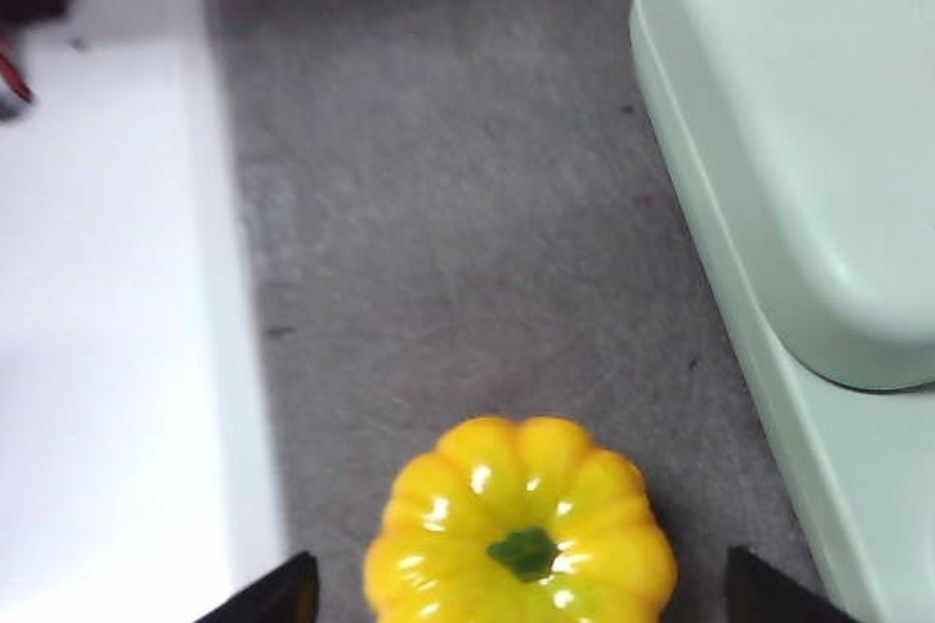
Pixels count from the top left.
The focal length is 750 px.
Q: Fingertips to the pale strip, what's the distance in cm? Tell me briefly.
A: 19.1 centimetres, roughly.
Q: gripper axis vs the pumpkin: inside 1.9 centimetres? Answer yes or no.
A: No
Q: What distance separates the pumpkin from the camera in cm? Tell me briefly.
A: Somewhere near 18.2 centimetres.
